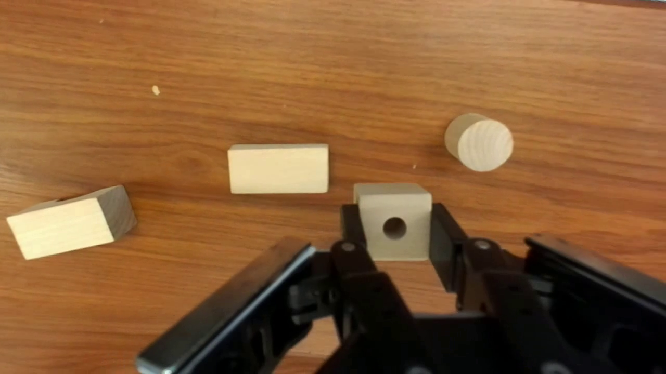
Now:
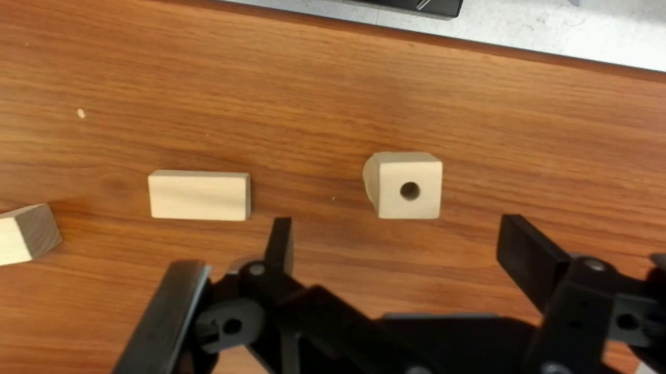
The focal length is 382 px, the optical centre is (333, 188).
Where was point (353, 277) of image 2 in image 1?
hidden
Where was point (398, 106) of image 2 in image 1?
[484, 64]
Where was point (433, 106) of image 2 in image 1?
[522, 62]
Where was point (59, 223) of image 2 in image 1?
[134, 204]
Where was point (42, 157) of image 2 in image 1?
[116, 138]
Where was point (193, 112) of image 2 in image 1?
[269, 82]
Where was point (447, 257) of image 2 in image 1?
[535, 224]
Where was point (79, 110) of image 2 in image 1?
[154, 87]
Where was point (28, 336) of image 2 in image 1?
[104, 322]
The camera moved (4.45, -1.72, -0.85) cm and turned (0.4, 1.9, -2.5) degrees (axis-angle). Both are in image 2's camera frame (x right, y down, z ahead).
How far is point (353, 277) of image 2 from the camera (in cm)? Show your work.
Same point in image 1: hidden, so can't triangulate
Estimated depth ≈ 27.0 cm
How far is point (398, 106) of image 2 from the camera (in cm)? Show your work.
Same point in image 1: (484, 64)
Lens distortion: small
With the camera's turn undone = (484, 64) rotated by (-0.4, -1.9, 2.5) degrees = (474, 75)
Parallax in x = 474 - 398 = 76 px
Pixels from centre = 474 - 333 = 141 px
Depth = (focal length × move right - pixels from centre × move ahead) / parallax = (382 × 4.45 - 141 × (-0.85)) / 76 = (1699.9 - (-119.85)) / 76 = 1819.75 / 76 = 23.9 cm
